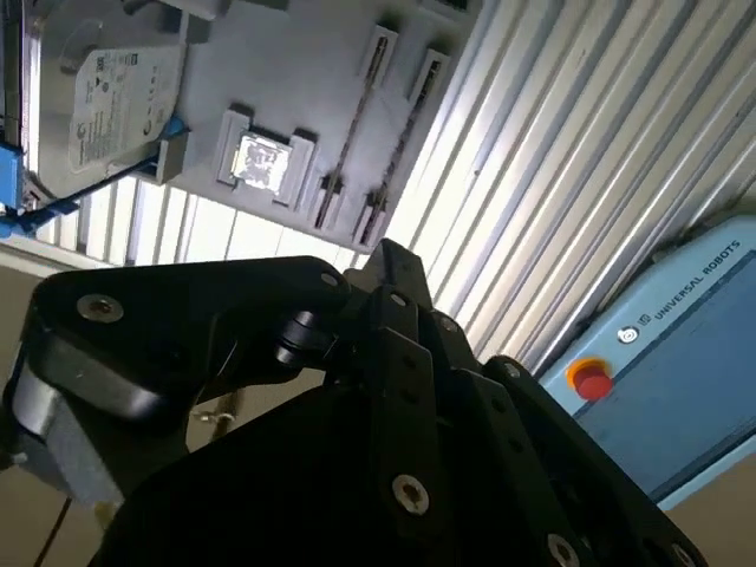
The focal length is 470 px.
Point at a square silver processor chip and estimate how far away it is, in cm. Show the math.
Location: (261, 160)
Opposite edges: (236, 154), (284, 171)
Size in pixels = sqrt((284 - 236)**2 + (171 - 154)**2) = 51 px
Actual size ~ 3.5 cm
Distance = focal length * actual size / size in pixels = 470 * 3.5 / 51 = 32.3 cm
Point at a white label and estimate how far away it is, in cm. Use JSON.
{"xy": [126, 88], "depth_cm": 25.1}
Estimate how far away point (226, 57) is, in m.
0.31
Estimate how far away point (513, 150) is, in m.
0.35
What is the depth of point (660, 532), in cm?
8.0
